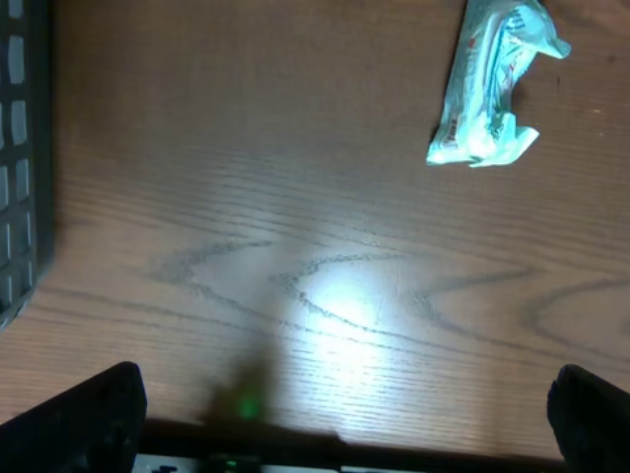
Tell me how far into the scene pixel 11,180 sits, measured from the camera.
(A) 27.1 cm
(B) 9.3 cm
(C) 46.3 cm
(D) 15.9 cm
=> A
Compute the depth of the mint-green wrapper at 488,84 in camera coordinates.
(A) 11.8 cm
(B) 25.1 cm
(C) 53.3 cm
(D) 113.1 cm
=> B
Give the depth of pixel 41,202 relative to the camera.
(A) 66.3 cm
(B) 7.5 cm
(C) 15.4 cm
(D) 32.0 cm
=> D
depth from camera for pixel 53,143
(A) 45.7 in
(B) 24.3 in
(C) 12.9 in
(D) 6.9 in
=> C
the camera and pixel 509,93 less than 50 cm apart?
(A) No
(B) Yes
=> B
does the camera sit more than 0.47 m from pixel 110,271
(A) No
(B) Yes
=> A
